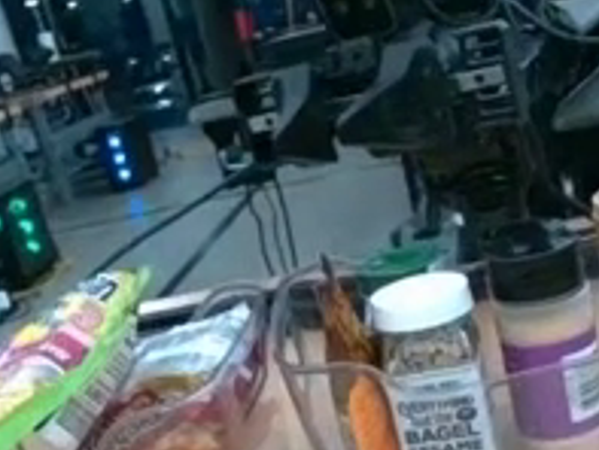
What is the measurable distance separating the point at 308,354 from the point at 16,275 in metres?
4.552

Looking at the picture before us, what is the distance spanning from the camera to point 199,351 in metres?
0.457

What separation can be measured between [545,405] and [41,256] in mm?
4619

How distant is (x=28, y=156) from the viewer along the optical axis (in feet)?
17.546

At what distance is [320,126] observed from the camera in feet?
1.926

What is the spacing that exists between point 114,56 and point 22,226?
3.549 feet

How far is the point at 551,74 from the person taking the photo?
1.067 meters

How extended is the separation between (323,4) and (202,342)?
0.241 meters

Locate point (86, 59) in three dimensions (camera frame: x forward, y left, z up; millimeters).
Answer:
(5393, 1065, 826)

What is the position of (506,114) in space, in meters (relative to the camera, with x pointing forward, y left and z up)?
(0.562, -0.118, 0.062)

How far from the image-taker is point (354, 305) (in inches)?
19.20

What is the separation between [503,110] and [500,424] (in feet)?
0.649

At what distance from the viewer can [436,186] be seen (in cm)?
74.3

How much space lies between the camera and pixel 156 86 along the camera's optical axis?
533.8 centimetres

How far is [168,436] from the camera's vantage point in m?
0.439

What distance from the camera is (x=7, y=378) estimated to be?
43.5cm

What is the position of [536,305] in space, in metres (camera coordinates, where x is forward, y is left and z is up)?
(0.435, -0.107, -0.036)
